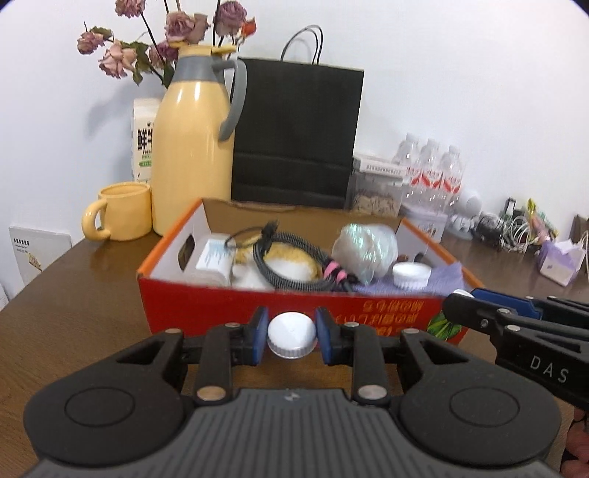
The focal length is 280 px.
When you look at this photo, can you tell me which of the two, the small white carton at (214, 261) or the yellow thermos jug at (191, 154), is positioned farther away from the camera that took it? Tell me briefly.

My answer is the yellow thermos jug.

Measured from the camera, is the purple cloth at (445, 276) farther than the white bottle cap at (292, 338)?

Yes

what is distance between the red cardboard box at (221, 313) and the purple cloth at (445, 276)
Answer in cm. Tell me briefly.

About 22.4 centimetres.

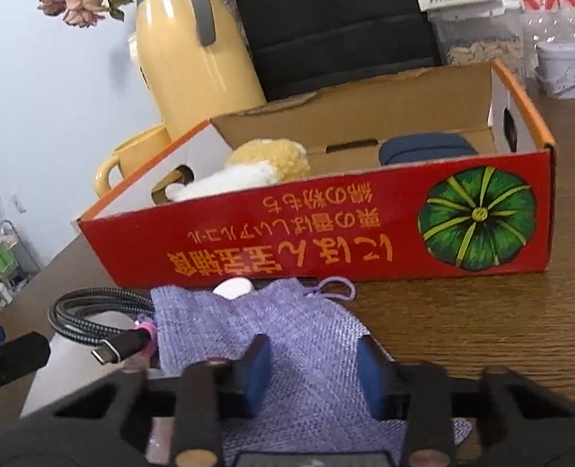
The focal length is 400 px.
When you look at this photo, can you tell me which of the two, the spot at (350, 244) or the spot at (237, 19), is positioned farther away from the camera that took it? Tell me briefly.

My answer is the spot at (237, 19).

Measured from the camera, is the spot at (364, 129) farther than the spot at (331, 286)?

Yes

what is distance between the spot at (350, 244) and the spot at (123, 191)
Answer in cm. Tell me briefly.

About 22.4 centimetres.

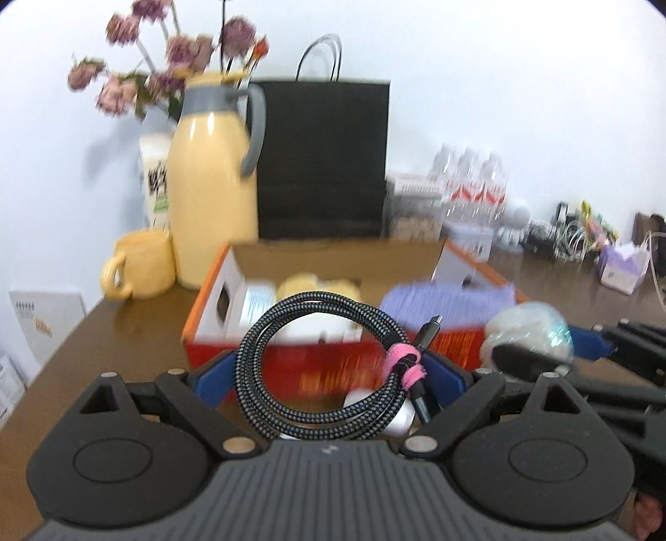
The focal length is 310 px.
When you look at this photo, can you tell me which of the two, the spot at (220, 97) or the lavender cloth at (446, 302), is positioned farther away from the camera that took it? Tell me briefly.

My answer is the spot at (220, 97).

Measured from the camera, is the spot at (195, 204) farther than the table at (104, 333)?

Yes

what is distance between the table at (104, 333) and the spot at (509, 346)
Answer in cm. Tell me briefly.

About 42.0 centimetres.

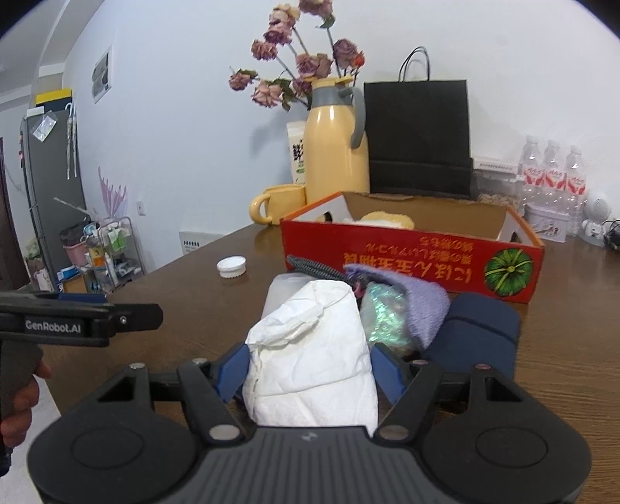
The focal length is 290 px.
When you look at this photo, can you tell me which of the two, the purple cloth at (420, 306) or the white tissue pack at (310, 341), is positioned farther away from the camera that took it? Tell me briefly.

My answer is the purple cloth.

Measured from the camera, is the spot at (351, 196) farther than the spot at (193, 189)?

No

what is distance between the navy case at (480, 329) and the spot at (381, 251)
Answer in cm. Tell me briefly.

About 15.7 centimetres.

